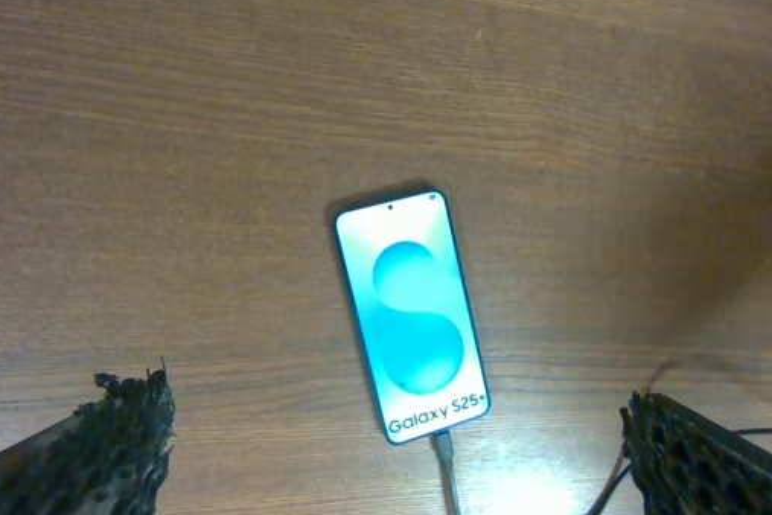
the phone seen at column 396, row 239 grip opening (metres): 0.073
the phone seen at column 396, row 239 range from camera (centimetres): 31.5
